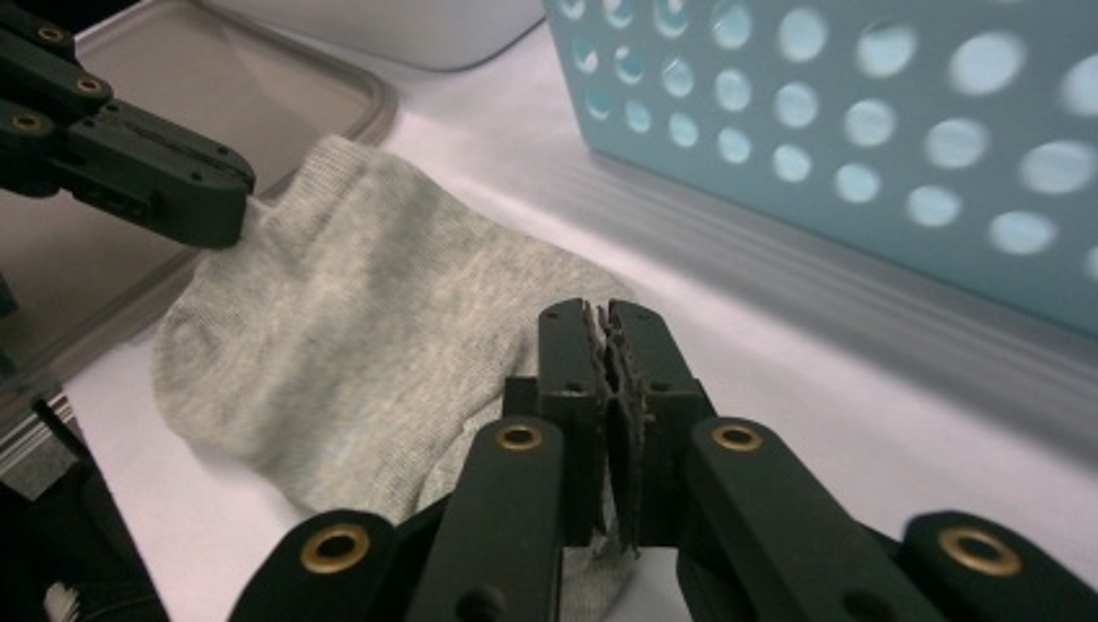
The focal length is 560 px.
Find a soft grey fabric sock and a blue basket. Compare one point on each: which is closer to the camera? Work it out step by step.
Soft grey fabric sock: at (348, 330), depth ≈ 14.2 cm
Blue basket: at (886, 120), depth ≈ 10.5 cm
Comparison: 10.5 < 14.2
Answer: blue basket
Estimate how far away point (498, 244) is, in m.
0.148
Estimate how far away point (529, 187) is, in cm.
18.2
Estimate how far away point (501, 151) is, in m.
0.198
